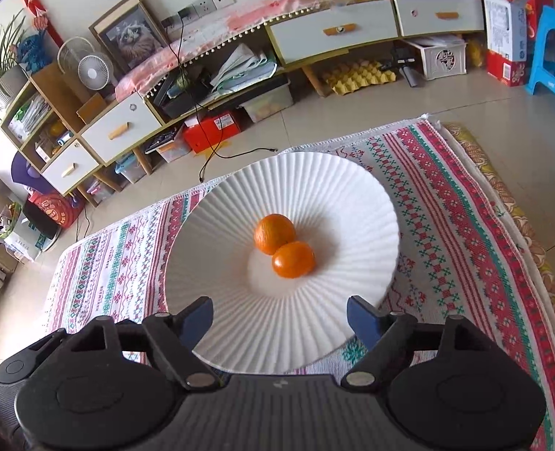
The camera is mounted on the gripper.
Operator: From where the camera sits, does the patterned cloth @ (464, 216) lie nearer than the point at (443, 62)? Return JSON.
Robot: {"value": true}
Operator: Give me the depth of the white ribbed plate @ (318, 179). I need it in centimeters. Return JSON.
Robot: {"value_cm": 25.7}
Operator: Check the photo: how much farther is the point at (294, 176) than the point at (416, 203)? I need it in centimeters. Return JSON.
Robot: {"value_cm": 4.1}
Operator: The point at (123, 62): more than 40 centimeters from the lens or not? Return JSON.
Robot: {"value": true}
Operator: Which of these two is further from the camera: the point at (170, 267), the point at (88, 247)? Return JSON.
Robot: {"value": "point at (88, 247)"}
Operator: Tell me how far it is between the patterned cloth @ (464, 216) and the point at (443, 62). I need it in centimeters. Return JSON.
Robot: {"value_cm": 106.8}
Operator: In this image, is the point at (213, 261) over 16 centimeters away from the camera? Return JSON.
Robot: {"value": true}
